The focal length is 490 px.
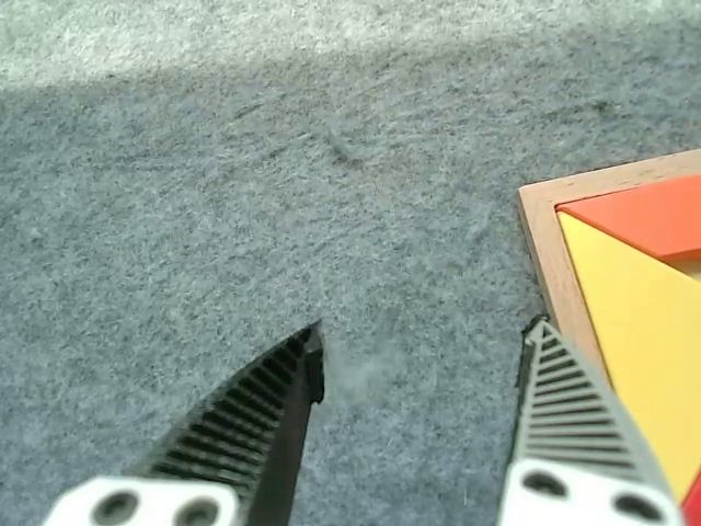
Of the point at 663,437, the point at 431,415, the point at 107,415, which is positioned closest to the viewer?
the point at 663,437

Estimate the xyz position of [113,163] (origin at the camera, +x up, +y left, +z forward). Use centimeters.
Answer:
(4.4, 10.6, 22.3)

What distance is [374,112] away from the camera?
0.672ft

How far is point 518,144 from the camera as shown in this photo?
187mm

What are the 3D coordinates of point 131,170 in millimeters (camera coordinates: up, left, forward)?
(40, 96, 220)

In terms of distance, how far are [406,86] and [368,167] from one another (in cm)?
4.0

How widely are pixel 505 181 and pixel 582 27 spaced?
0.074m

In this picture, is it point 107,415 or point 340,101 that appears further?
point 340,101

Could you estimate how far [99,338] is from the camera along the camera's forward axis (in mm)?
195

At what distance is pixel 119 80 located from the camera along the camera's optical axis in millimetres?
240

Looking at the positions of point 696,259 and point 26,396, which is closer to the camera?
point 696,259

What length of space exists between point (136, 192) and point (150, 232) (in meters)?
0.022

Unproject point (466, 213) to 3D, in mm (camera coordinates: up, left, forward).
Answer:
(18, -43, 182)

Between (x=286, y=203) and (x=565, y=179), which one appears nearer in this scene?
(x=565, y=179)

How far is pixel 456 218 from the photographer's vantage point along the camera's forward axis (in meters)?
0.182

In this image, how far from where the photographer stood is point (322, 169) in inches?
7.90

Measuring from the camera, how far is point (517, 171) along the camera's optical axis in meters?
0.183

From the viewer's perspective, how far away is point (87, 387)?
189 mm

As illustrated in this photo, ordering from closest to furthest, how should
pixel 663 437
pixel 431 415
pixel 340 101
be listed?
1. pixel 663 437
2. pixel 431 415
3. pixel 340 101

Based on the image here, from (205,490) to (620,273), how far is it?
13.7cm

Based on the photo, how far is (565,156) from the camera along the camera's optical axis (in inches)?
7.15

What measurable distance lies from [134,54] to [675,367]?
260mm

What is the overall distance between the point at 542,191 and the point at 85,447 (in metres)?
0.187
